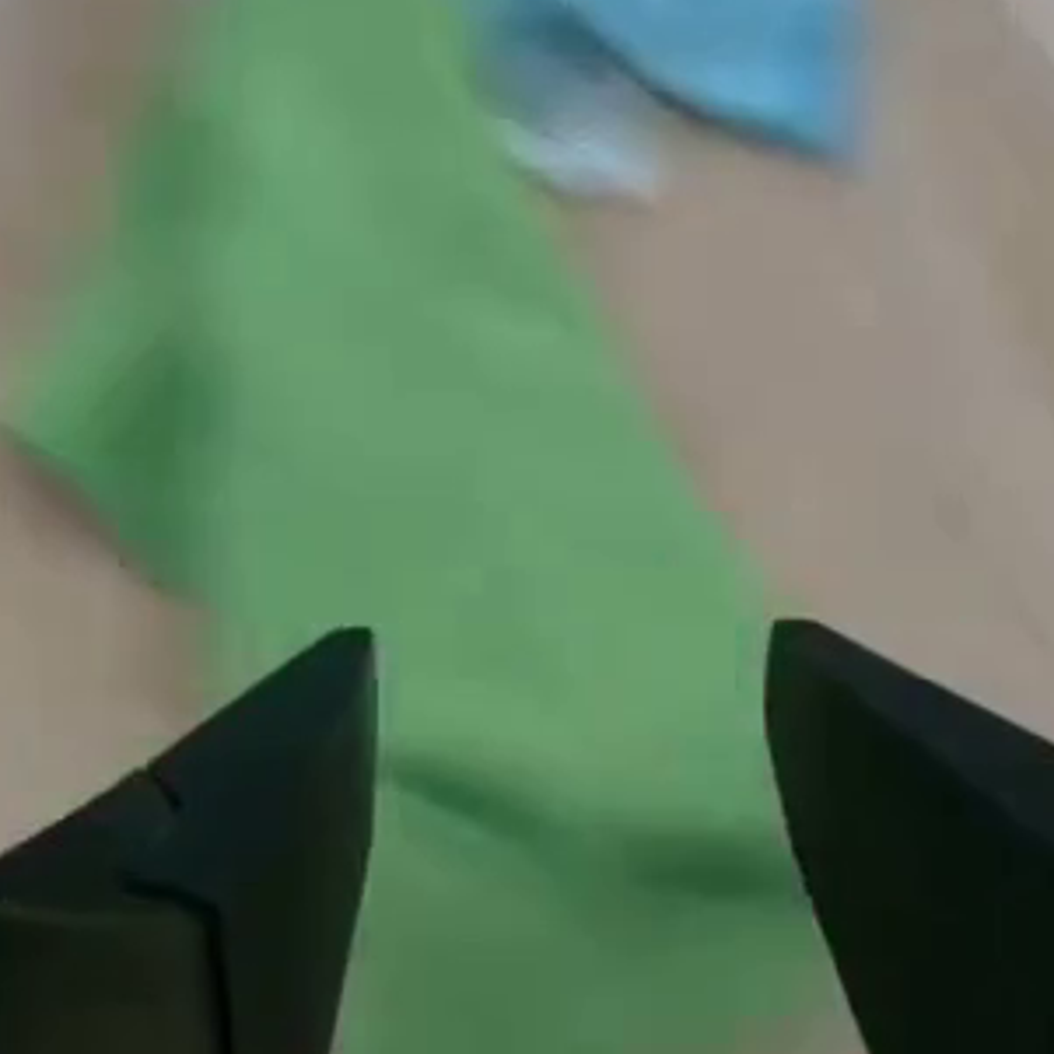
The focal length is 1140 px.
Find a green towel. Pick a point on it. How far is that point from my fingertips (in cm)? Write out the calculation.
Where the fingertips would meet: at (570, 668), depth ≈ 10.9 cm
Green towel: at (334, 411), depth ≈ 27.4 cm
Forward = object depth - fingertip depth = 27.4 - 10.9 = 16.5 cm
Right of the fingertips ≈ -4.1 cm
Down from the fingertips ≈ -3.4 cm
Distance = √(forward² + right² + down²) = √(16.5² + (-4.1)² + (-3.4)²) = 17.3 cm
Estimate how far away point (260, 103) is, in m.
0.332
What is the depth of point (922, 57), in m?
0.346
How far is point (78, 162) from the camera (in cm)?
32.9
